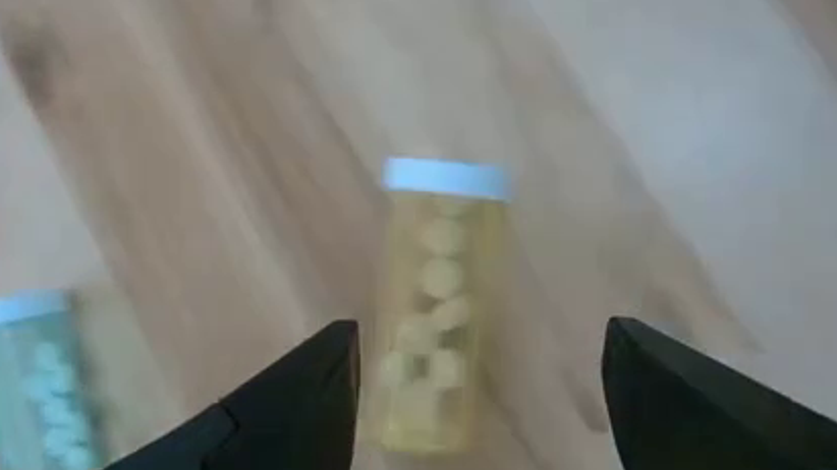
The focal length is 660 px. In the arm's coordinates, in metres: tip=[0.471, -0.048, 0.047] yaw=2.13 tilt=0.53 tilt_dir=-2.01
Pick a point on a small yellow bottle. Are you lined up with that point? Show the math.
Small yellow bottle: pixel (428, 344)
Going straight down, the gripper lands at: (525, 329)
Gap right in the image ≈ -0.022 m
Gap up in the image ≈ -0.004 m
Image right, in the arm's axes = (cos(yaw), sin(yaw)) = (cos(2.13), sin(2.13)) = (-0.531, 0.848)
Image up, in the arm's axes = (-sin(yaw), cos(yaw)) = (-0.848, -0.531)
Move = gap right · image right + gap up · image up = -0.022 · (-0.531, 0.848) + (-0.004) · (-0.848, -0.531) = (0.015, -0.017) m
New position = tip + move = (0.471, -0.048) + (0.015, -0.017) = (0.486, -0.065) m
Length of the move = √(0.015² + (-0.017)²) = 0.023 m
Lined up (within 0.02 m)? 0.023 ≥ 0.02, so no
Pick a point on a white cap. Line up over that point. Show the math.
White cap: pixel (31, 304)
Going straight down, the gripper lands at: (525, 329)
Gap right in the image ≈ -0.126 m
Gap up in the image ≈ 0.004 m
Image right, in the arm's axes = (cos(yaw), sin(yaw)) = (cos(2.13), sin(2.13)) = (-0.531, 0.848)
Image up, in the arm's axes = (-sin(yaw), cos(yaw)) = (-0.848, -0.531)
Move = gap right · image right + gap up · image up = -0.126 · (-0.531, 0.848) + 0.004 · (-0.848, -0.531) = (0.064, -0.109) m
New position = tip + move = (0.471, -0.048) + (0.064, -0.109) = (0.535, -0.157) m
Length of the move = √(0.064² + (-0.109)²) = 0.126 m
Lined up already (within 0.02 m)? 0.126 ≥ 0.02, so no
